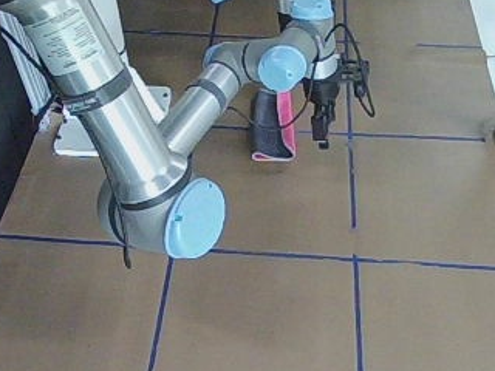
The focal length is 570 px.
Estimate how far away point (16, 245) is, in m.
1.260
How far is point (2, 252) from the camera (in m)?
1.246
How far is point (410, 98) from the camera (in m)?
1.561
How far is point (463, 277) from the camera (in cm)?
121.5
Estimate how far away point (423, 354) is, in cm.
111.2
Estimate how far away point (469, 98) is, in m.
1.558
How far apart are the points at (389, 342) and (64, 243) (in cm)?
72.6
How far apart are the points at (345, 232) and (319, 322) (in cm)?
24.5
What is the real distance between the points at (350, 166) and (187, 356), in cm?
63.2
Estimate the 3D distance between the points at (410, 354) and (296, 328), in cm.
22.7
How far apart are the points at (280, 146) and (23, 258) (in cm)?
66.4
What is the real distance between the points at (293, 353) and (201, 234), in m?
0.396
